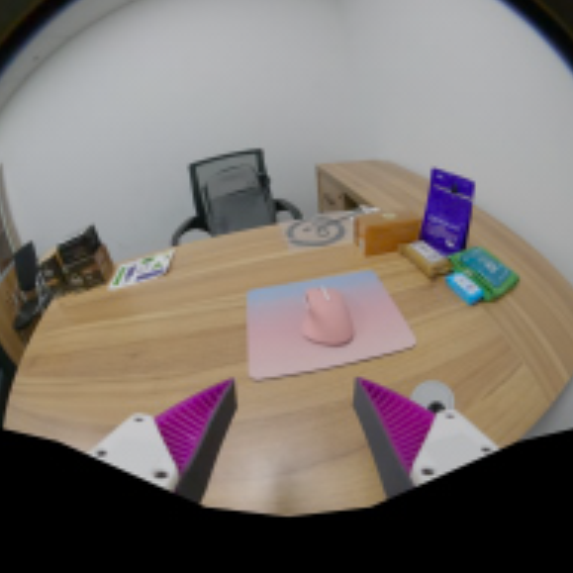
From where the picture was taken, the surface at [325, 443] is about eleven inches away.
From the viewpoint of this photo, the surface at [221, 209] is fifty-one inches away.
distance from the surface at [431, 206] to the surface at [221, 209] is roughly forty-one inches
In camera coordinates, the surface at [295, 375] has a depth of fifteen inches.
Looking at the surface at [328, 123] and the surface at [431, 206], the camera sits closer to the surface at [431, 206].
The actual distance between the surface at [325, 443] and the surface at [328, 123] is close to seventy-eight inches.
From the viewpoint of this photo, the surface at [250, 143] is sixty-six inches away.
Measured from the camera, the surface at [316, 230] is twenty-nine inches away.
